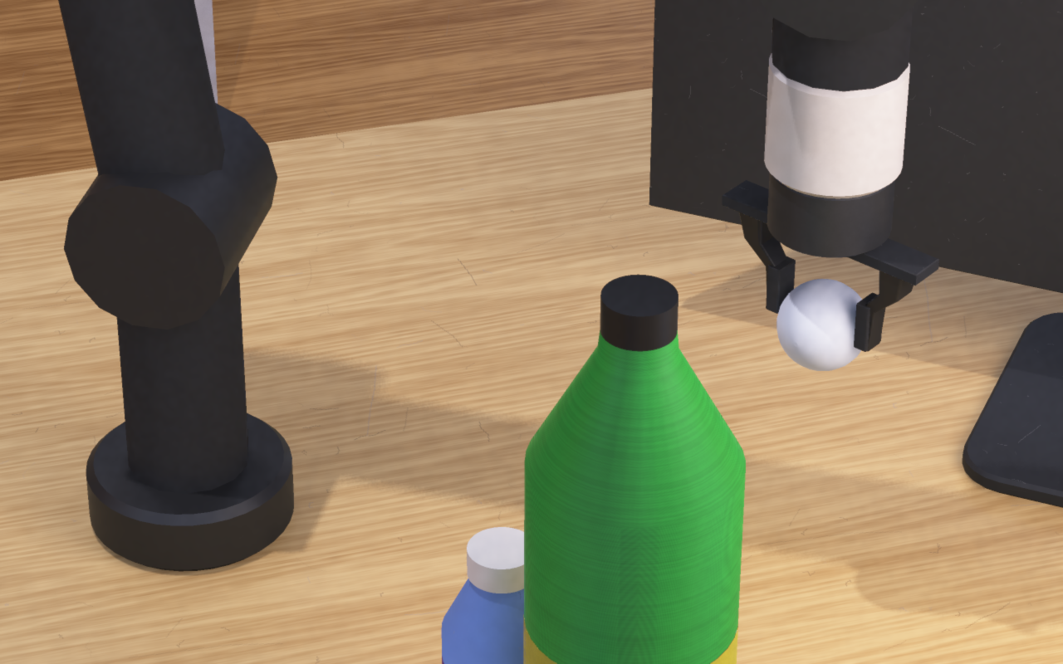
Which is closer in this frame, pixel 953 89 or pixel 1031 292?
pixel 953 89

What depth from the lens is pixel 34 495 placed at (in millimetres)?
1662

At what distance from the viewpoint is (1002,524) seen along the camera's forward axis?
5.396 feet

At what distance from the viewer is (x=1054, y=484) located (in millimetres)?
1657

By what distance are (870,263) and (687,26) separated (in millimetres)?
278

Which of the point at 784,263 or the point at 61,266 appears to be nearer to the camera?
the point at 784,263

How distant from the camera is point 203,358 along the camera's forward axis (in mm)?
1564

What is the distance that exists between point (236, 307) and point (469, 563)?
0.242 metres

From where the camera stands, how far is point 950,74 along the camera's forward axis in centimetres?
164.3

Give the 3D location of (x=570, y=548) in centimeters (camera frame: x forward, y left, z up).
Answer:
(126.9, -1.5, -8.4)

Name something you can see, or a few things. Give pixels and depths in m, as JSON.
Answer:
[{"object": "ball", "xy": [819, 324], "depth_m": 1.481}]

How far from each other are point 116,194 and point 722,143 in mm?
367

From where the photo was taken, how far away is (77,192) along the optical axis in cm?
191.5

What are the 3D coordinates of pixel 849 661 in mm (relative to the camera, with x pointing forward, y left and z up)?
(1553, -152, -157)

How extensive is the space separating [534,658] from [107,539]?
0.365 meters

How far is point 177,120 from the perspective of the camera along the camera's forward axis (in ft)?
4.912

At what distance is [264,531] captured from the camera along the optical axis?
1614 millimetres

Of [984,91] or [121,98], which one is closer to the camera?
[121,98]
